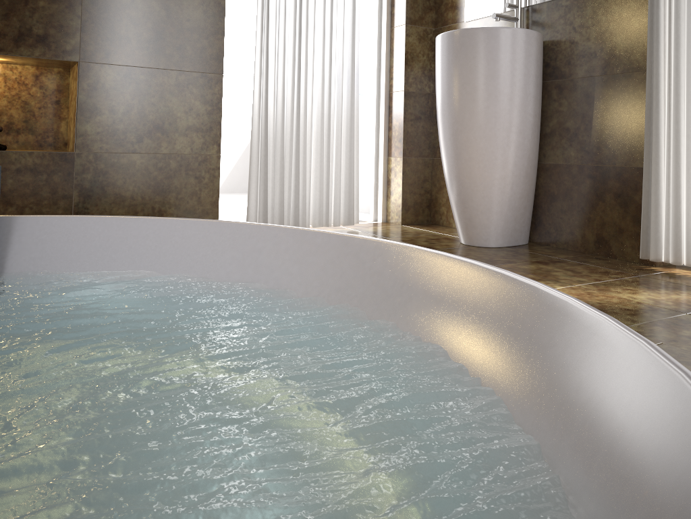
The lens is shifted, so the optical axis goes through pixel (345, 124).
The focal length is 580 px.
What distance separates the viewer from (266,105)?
8.64ft

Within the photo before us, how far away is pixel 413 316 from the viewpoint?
1025 mm

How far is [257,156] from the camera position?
2.61 m

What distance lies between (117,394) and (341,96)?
2192mm

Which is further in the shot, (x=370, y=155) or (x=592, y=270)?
(x=370, y=155)

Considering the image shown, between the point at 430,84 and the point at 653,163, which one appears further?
the point at 430,84

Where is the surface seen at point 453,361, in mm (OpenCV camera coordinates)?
(164, 360, 891)

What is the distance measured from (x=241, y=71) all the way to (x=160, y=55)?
2833mm

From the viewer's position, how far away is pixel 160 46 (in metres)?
2.46

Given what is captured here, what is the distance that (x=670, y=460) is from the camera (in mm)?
442

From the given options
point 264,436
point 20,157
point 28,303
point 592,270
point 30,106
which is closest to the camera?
point 264,436

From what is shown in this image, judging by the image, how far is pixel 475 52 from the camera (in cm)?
236

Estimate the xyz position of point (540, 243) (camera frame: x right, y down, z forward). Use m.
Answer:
(0.85, 0.52, 2.55)

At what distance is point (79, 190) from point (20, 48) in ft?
1.90

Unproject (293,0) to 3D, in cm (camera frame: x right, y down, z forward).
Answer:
(-24, -58, 272)

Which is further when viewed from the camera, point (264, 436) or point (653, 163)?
point (653, 163)

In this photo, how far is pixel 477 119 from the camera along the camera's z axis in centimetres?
236

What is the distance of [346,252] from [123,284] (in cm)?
49

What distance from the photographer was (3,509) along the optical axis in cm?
50

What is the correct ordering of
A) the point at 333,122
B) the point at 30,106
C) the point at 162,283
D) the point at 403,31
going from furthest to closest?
the point at 403,31
the point at 333,122
the point at 30,106
the point at 162,283

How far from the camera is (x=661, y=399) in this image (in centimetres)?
51

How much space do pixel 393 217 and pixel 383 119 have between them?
1.77 ft

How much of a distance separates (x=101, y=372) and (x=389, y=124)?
2.51 meters
